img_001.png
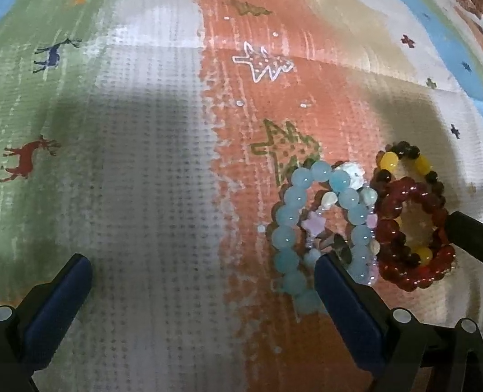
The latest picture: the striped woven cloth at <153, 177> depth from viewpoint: 0.127 m
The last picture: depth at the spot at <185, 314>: 0.110 m
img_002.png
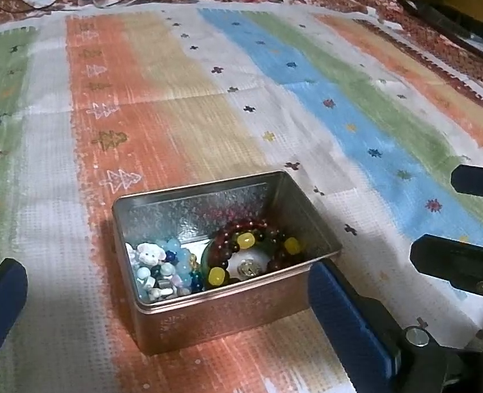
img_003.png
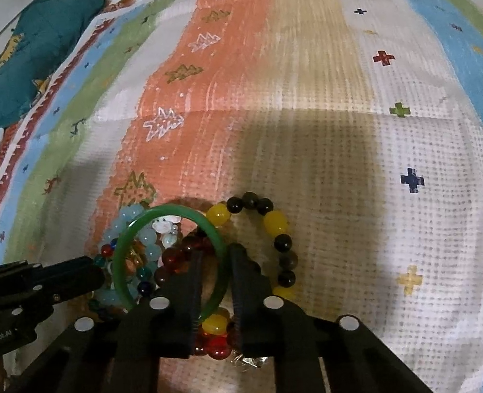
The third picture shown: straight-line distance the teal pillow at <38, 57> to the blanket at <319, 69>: 0.641 m
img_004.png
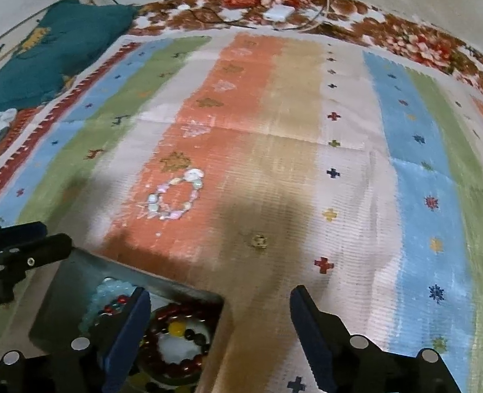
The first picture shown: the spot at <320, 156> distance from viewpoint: 0.154 m
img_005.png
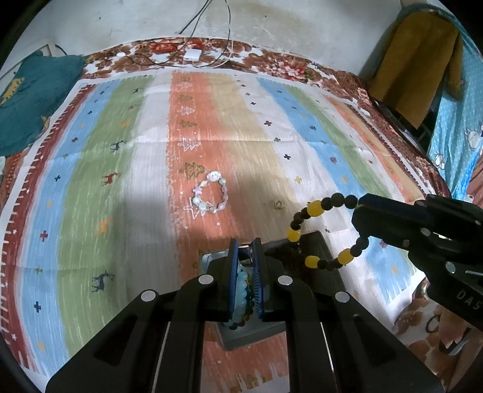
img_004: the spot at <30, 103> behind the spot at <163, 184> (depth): 0.190 m
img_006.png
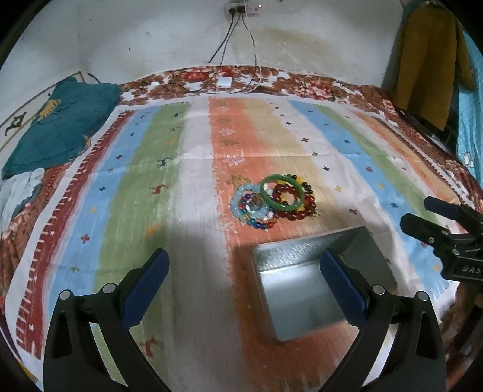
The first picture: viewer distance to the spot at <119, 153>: 0.126 m
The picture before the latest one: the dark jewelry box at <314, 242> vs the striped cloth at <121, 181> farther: the striped cloth
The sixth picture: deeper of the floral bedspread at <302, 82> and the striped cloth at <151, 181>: the floral bedspread
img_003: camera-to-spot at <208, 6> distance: 0.286 m
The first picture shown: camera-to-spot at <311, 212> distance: 0.139 m
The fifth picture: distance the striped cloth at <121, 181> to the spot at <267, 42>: 1.037 m
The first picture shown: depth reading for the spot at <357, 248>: 0.139 m
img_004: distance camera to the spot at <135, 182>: 0.304 m
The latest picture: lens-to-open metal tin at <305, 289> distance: 0.196 m
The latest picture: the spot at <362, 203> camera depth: 0.304 m
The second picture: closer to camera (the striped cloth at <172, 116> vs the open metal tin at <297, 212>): the open metal tin
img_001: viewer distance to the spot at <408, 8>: 0.294 m
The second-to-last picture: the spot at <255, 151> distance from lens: 0.356 m
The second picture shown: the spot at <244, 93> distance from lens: 0.495 m
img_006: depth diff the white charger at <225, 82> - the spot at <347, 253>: 0.541 m
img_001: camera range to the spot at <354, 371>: 0.117 m
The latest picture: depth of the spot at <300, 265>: 0.216 m
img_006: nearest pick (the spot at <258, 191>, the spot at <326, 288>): the spot at <326, 288>
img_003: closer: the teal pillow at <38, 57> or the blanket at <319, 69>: the blanket
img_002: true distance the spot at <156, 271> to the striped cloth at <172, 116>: 0.232 m
